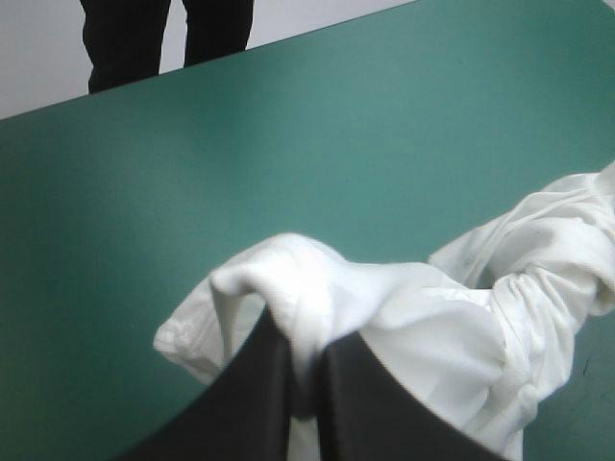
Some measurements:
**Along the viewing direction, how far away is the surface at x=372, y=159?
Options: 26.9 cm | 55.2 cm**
55.2 cm

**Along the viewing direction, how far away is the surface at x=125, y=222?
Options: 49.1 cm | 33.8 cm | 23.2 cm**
49.1 cm

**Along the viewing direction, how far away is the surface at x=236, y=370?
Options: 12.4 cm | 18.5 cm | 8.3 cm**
8.3 cm

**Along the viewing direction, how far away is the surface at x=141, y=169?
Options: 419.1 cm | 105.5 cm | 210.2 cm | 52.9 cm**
52.9 cm

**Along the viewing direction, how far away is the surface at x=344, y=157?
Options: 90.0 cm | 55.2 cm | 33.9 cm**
55.2 cm

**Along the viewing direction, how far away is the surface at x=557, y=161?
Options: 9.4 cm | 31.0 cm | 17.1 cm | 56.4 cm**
56.4 cm

